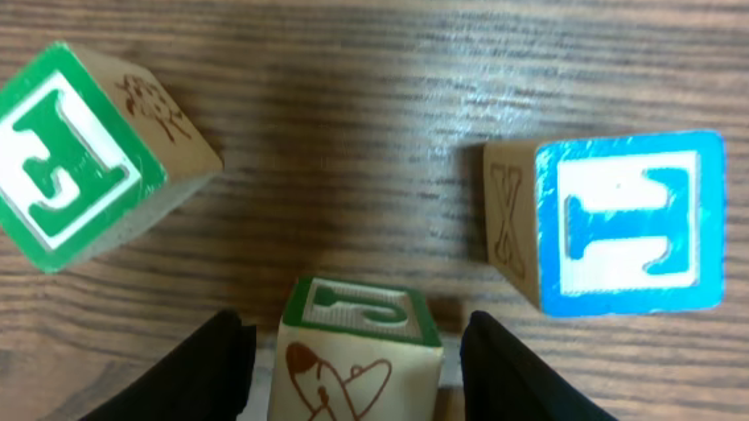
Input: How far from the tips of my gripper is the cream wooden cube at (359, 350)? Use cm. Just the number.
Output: 2.2
